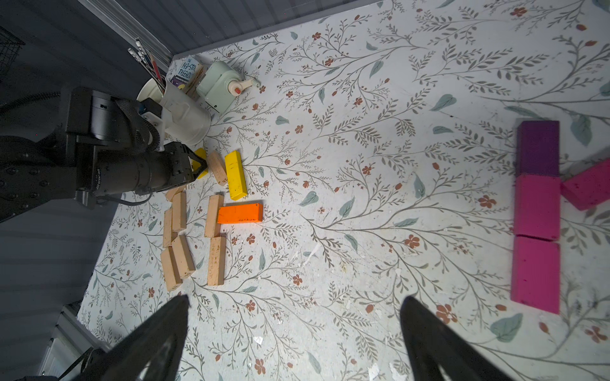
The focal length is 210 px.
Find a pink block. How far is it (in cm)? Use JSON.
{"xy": [534, 287], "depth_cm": 20.3}
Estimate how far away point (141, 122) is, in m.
0.28
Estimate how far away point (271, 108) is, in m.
0.43
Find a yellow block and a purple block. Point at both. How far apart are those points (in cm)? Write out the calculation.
Yellow block: pixel (238, 191), depth: about 39.2 cm
Purple block: pixel (537, 132), depth: about 23.3 cm
Offset across the image: about 37.4 cm
Depth offset = 39.2 - 23.3 = 15.9 cm
Straight-line distance = sqrt(offset across the image^2 + depth offset^2) = sqrt(37.4^2 + 15.9^2) = 40.6 cm
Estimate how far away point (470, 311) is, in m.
0.23
